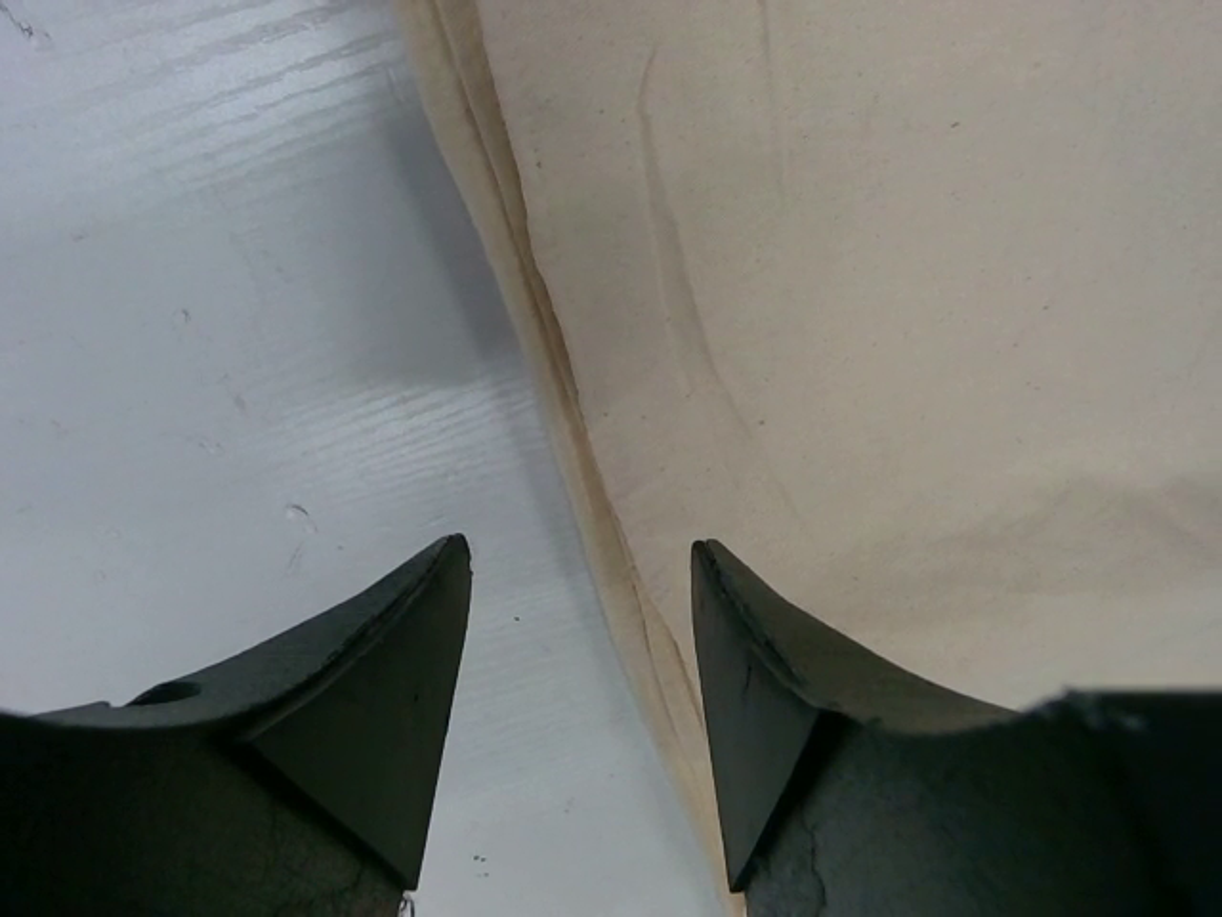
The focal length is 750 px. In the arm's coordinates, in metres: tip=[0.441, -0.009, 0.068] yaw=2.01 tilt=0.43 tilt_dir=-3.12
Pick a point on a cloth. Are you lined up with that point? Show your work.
Cloth: at (860, 276)
Where the gripper would land: (555, 444)
Offset right in the image ≈ 0.076 m
Offset up in the image ≈ 0.039 m
Image right, in the arm's axes = (cos(yaw), sin(yaw)) = (cos(2.01), sin(2.01)) = (-0.425, 0.905)
Image up, in the arm's axes = (-sin(yaw), cos(yaw)) = (-0.905, -0.425)
Move = offset right × image right + offset up × image up = 0.076 × (-0.425, 0.905) + 0.039 × (-0.905, -0.425) = (-0.068, 0.052) m
New position = tip + move = (0.441, -0.009) + (-0.068, 0.052) = (0.373, 0.043) m
Length of the move = √((-0.068)² + 0.052²) = 0.086 m
Lined up (within 0.02 m)? 0.086 ≥ 0.02, so no
